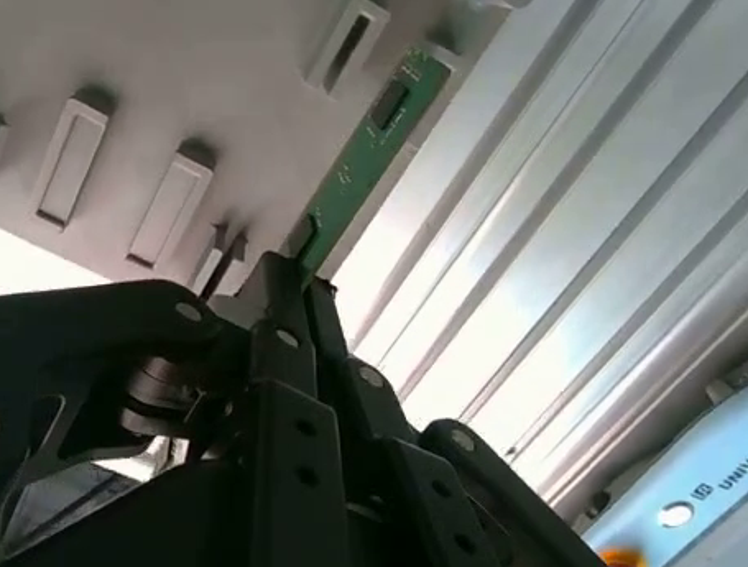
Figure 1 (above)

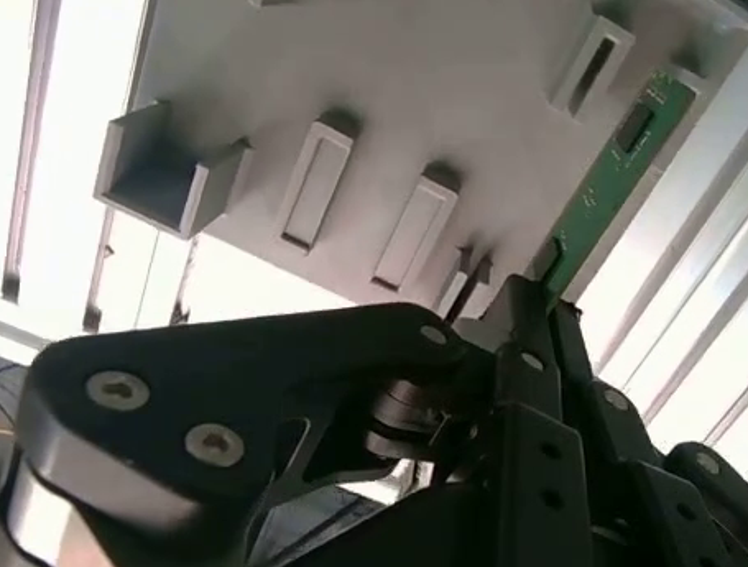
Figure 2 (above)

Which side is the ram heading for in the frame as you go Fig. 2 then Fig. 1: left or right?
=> left
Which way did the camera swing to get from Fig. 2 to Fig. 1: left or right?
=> right
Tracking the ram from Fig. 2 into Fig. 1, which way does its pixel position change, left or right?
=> left
